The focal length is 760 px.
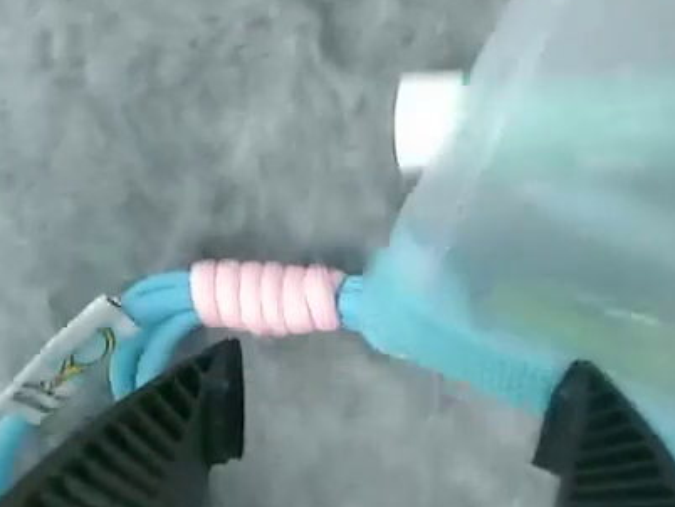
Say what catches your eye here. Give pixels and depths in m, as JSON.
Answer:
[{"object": "pouch", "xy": [652, 162], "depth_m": 0.148}]

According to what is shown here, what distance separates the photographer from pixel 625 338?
0.151 meters

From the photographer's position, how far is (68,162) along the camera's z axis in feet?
0.617

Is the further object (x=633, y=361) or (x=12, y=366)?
(x=12, y=366)

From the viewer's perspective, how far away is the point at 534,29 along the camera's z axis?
15.3 cm

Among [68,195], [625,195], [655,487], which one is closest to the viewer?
[655,487]

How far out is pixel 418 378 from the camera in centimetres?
16.3

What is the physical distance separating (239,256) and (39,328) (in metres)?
0.061

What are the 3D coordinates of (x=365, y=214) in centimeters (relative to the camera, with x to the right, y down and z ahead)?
(0.6, -0.9, 16.5)

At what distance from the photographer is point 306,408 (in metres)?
0.171

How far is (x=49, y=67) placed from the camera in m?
0.188

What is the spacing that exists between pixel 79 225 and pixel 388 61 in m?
0.087

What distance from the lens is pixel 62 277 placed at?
190 millimetres

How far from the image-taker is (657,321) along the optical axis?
0.149 m

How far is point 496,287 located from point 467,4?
5.9 centimetres

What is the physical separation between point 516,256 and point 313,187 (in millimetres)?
46

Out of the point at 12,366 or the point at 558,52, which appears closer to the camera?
the point at 558,52

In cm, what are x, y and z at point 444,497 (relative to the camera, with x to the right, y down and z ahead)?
(2.3, 5.2, 16.3)
